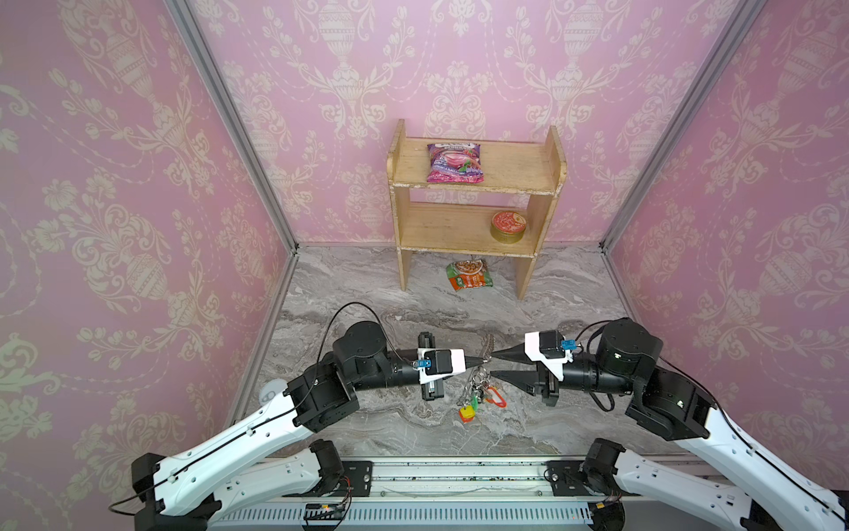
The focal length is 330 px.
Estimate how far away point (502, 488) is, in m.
0.738
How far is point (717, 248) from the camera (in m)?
0.794
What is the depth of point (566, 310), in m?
1.049
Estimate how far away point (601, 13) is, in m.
0.730
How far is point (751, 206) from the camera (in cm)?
71.3
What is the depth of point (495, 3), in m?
0.720
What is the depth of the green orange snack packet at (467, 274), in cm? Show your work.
Actual size ~ 13.9 cm
Endpoints: (447, 276), (487, 272)
Size in the image = sqrt((487 - 447)**2 + (276 - 272)**2) = 40 px
Distance = focal length * actual size / size in the image = 330 * 13.9 / 40 = 114.7 cm
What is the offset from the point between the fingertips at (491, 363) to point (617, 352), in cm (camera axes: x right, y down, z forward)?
14.2, -4.6, -11.9
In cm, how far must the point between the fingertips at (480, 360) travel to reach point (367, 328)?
20.1
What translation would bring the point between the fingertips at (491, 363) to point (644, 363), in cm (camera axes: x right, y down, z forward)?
17.5, -3.2, -12.3
